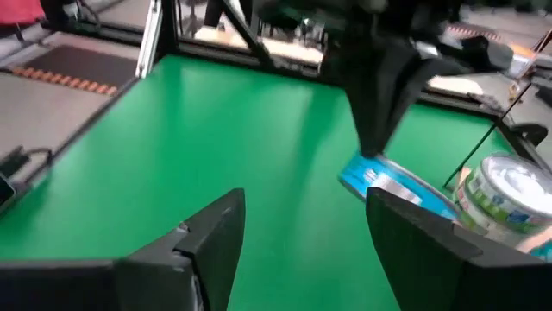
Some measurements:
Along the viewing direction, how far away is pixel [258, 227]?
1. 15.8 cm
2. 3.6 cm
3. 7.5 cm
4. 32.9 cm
4
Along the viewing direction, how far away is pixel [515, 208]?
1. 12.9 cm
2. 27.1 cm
2
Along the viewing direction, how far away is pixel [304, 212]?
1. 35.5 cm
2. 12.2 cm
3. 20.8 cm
1
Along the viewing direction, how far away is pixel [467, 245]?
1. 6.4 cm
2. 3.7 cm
1
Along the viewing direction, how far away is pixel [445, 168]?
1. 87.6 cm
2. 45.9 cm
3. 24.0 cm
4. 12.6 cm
2
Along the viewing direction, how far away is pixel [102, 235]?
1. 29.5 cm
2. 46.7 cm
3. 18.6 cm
1
